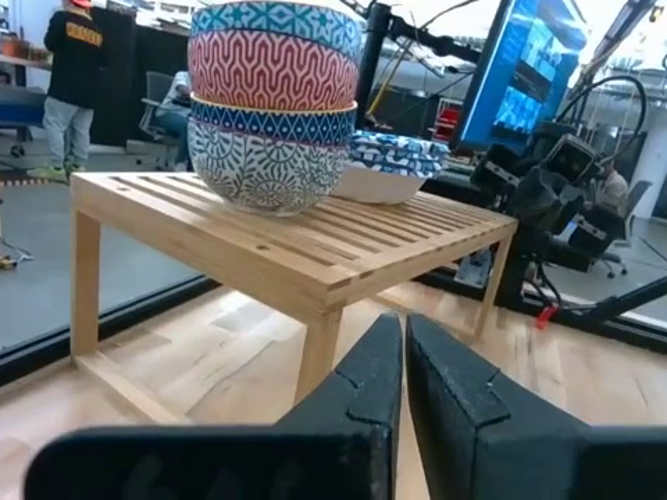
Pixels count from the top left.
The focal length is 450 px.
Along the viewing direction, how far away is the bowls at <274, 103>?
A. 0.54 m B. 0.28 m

B.

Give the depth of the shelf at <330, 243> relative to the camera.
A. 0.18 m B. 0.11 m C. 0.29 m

C.

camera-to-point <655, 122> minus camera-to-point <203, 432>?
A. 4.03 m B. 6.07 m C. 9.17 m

A.

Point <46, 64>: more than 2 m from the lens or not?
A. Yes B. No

A.

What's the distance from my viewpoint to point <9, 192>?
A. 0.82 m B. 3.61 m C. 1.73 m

B.

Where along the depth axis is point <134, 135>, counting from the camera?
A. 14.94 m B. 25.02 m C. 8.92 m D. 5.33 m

D.

